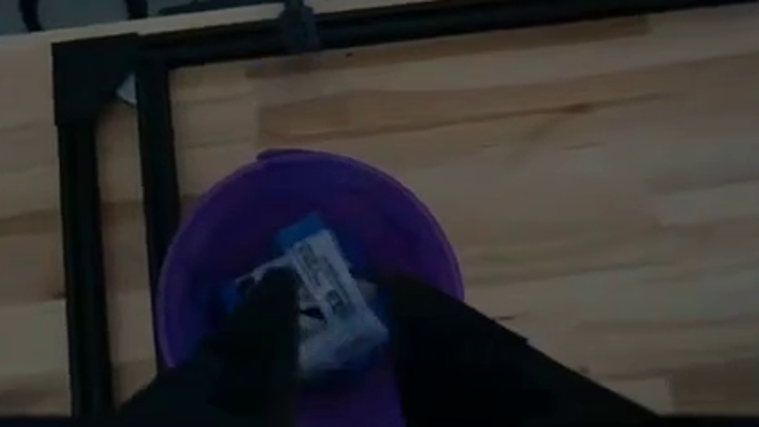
lens-to-purple bucket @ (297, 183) distance: 31.3 cm
sideways move to the purple bucket: left 1.0 cm
